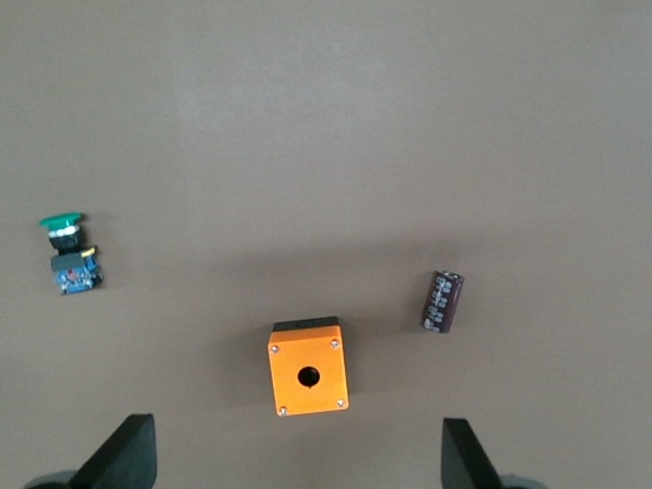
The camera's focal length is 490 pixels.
From where this photo was taken, how far away is the spot at x=590, y=106? Answer in a sentence. The distance between the lens and the spot at x=590, y=106 is 50.1cm.
Any small black component in view? (yes/no) yes
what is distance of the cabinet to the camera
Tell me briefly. I don't see any cabinet in this image.
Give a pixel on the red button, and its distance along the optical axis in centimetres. I don't see the red button anywhere in the frame.
Does the green-capped button sit beyond the 92cm mark from the camera? (yes/no) no
